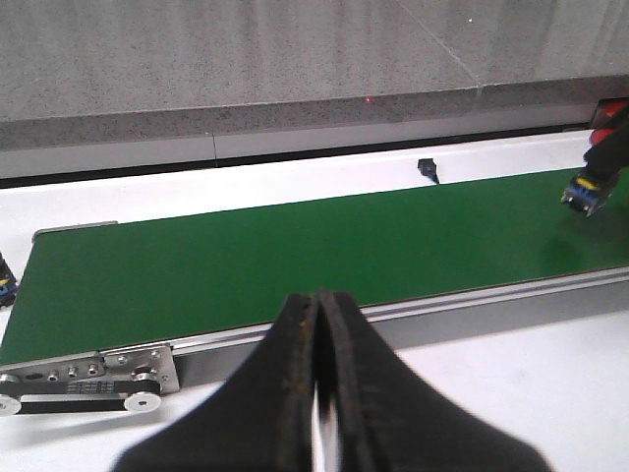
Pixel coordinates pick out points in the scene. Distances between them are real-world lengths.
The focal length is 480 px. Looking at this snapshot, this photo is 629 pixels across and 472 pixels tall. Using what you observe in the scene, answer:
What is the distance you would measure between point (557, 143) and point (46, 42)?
2.624 ft

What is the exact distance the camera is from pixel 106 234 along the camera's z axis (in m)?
0.471

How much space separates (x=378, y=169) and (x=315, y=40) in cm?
25.5

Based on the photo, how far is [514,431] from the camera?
1.312ft

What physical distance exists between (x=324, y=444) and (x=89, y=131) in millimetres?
594

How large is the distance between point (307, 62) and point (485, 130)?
0.287 m

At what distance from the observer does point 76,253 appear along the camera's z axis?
0.453 m

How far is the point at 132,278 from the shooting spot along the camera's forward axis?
0.430 meters

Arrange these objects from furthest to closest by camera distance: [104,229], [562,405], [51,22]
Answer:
[51,22], [104,229], [562,405]

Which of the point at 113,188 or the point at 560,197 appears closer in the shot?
the point at 560,197

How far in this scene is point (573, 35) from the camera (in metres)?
0.811

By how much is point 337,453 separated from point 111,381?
0.351 m

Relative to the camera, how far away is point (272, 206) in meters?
0.507

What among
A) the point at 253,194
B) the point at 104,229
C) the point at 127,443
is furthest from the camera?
the point at 253,194

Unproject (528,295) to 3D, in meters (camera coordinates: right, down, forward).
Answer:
(0.194, 0.074, 0.442)

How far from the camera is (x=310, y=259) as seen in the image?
0.450 meters

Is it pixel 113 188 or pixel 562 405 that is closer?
pixel 562 405

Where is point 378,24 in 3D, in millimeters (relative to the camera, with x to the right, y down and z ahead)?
(111, -331, 844)

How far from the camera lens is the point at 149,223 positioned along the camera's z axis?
0.484 metres

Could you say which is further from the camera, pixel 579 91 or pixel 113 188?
pixel 579 91

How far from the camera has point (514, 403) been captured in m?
0.417

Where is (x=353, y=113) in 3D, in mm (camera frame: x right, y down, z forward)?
(52, -137, 655)

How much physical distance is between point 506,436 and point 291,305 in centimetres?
5.9
